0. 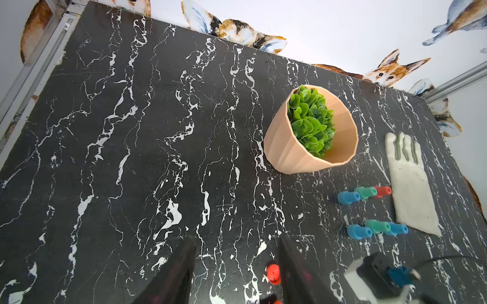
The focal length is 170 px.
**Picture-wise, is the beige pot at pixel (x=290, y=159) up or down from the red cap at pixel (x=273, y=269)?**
up

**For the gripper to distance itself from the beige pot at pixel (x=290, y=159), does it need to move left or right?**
left

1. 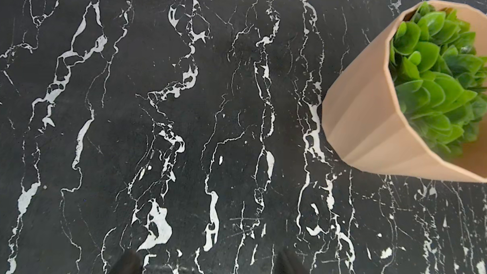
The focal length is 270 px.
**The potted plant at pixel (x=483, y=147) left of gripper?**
no

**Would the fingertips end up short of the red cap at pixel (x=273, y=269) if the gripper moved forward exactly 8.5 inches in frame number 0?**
no

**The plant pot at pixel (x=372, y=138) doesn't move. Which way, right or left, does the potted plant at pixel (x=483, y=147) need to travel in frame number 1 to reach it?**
left

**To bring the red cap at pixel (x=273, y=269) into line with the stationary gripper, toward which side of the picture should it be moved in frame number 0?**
left

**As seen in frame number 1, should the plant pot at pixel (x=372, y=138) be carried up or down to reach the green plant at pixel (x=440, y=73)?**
up

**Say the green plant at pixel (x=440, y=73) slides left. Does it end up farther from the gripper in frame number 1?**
no

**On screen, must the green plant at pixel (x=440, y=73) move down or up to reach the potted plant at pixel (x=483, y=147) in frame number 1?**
down

